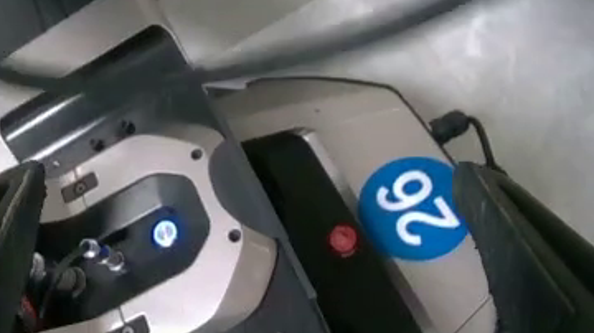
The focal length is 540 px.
How far does point (220, 170) lie from the point of view of this shot?
(A) 30 cm
(B) 107 cm
(C) 46 cm
(D) 71 cm
Answer: A
So how far away from us is point (373, 140) in this picture?
(A) 53 cm
(B) 114 cm
(C) 244 cm
Answer: A
Camera distance of point (147, 266)?
(A) 19 cm
(B) 30 cm
Answer: B
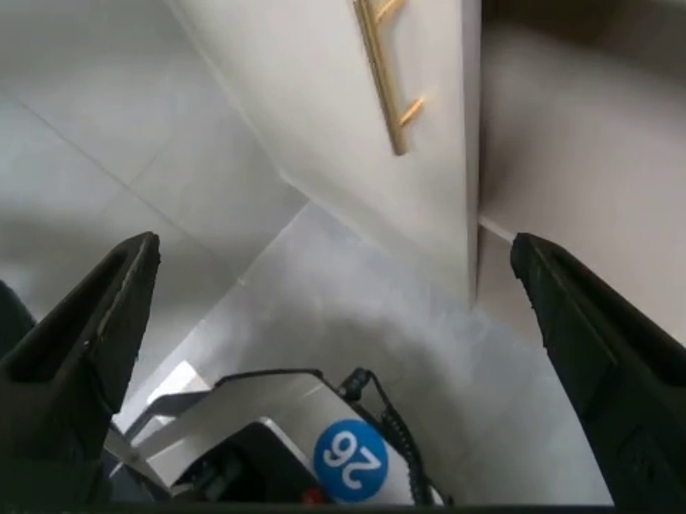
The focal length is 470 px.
How far does point (335, 336) lie from the point of view of this shot?
(A) 94 cm
(B) 59 cm
(C) 149 cm
(D) 237 cm
Answer: A
So how far away from us is point (19, 290) in this picture?
(A) 15 cm
(B) 66 cm
(C) 32 cm
(D) 7 cm
Answer: B
Camera distance of point (375, 416)?
(A) 70 cm
(B) 132 cm
Answer: A
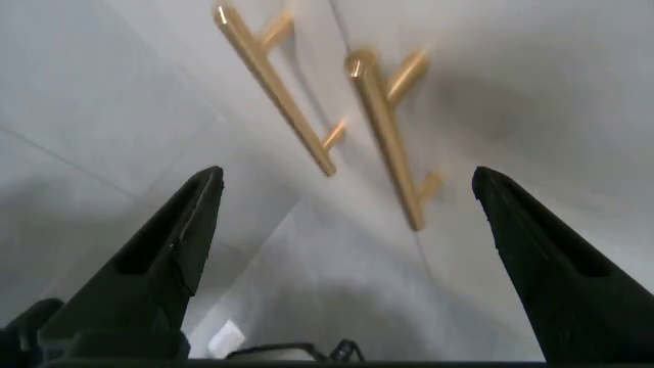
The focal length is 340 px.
How far does point (270, 262) lie from the point of view of this shot?
(A) 91 cm
(B) 191 cm
(C) 132 cm
Answer: A
So how far away from us is point (331, 246) in this picture?
(A) 54 cm
(B) 22 cm
(C) 34 cm
(D) 86 cm
Answer: D
Camera distance of point (372, 255)?
(A) 40 cm
(B) 82 cm
Answer: B
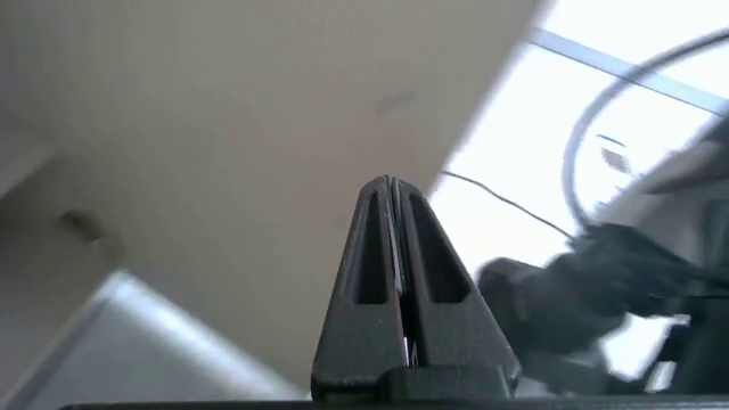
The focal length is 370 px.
How far does point (160, 203) lie from the point of view of this shot?
(A) 186 cm
(B) 356 cm
(C) 97 cm
(D) 50 cm
Answer: D
So how far away from us is point (235, 234) in this picture?
(A) 27 cm
(B) 106 cm
(C) 53 cm
Answer: C
Camera distance of point (309, 84)?
(A) 9 cm
(B) 18 cm
(C) 33 cm
Answer: C
